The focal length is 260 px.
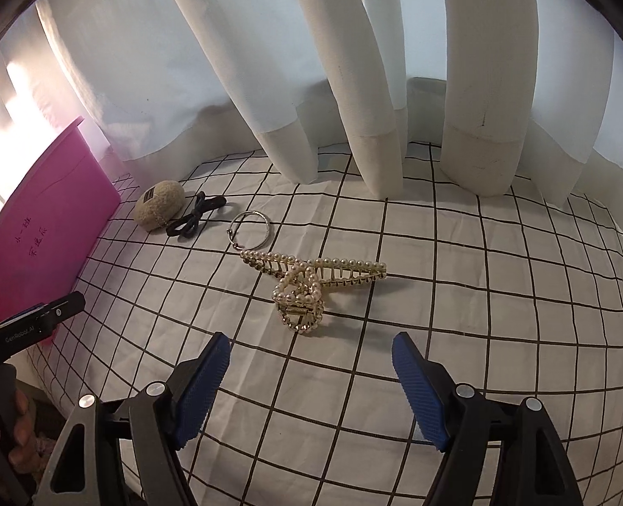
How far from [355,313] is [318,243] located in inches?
2.82

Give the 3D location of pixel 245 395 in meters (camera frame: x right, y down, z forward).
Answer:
(-0.046, 0.097, 0.156)

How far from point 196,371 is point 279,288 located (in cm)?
9.4

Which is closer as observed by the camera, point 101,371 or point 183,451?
point 183,451

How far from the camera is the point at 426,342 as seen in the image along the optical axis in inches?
6.08

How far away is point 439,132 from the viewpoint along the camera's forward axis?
265mm

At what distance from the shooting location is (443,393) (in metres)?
0.067

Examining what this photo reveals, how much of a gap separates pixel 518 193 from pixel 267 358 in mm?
295

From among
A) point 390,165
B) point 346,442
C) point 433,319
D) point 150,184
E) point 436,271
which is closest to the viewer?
point 346,442

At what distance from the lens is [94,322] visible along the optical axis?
228 millimetres

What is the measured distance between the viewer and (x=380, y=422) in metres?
0.130

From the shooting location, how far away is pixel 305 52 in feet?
0.741

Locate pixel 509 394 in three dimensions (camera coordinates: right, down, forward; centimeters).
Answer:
(13.3, 9.0, 11.6)

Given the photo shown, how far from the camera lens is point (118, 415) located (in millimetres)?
51

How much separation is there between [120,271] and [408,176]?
1.183ft

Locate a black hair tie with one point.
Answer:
(196,221)

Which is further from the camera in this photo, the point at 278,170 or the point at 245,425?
the point at 278,170

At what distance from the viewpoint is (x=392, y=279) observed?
0.618ft

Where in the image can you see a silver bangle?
(251, 230)

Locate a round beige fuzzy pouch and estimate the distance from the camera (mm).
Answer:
[159, 204], 272 mm

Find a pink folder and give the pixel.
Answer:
(43, 236)
